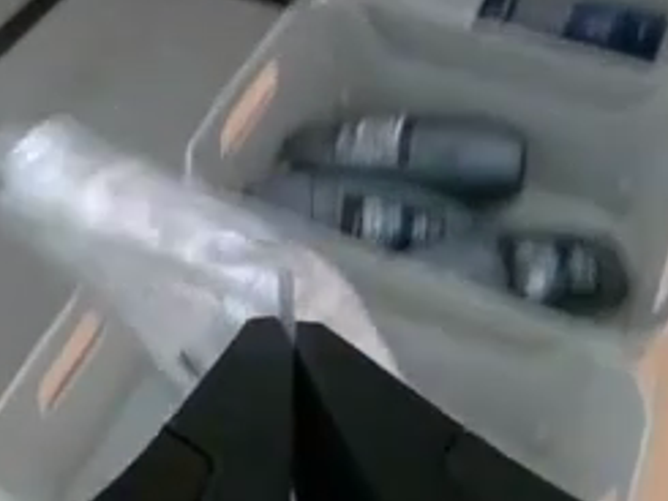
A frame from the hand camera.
Relative to the point at <663, 25>, the point at <31, 91> is further back by 1.18 metres.
Of the point at <453, 205> and the point at <107, 55>, nearest the camera position is the point at <453, 205>.
The point at <538, 407> appears at a camera distance of 0.35 metres.
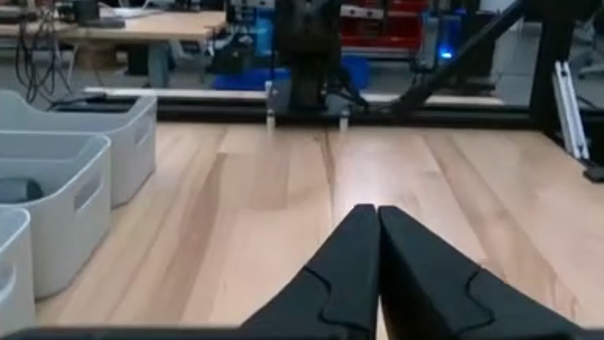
Relative to the point at <287, 226>, the point at <93, 110> is further back by 0.27 metres.
Of the point at <546, 166> and the point at <111, 201>, nearest the camera position is the point at <111, 201>.
The point at <382, 68> appears at a camera distance of 4.07 metres.
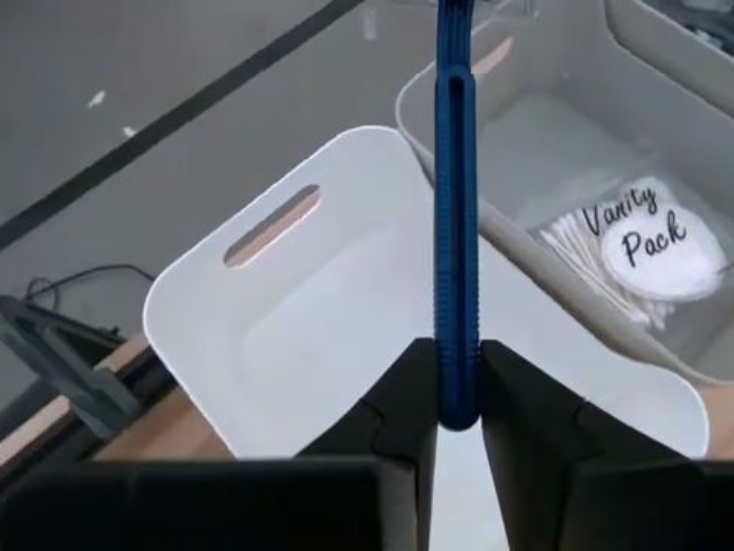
Relative to the point at <451, 100>, the point at <613, 23> is further back by 0.14 metres.
Of the point at <266, 133> and the point at <725, 210>, nearest the camera position is the point at <725, 210>.
The point at <153, 316> appears at a camera distance of 0.21 metres.
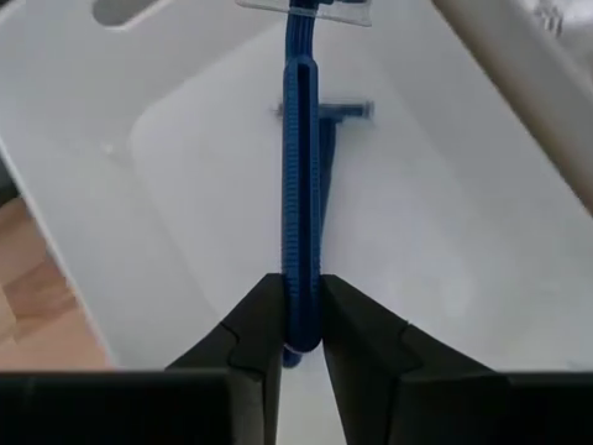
Relative to the point at <482, 100>, the point at <150, 63> is further back by 0.03 metres.
Of the point at <158, 218> and the point at <214, 361>, nearest the camera position is the point at <214, 361>.
The point at <461, 171> appears at a camera distance of 0.17 metres.
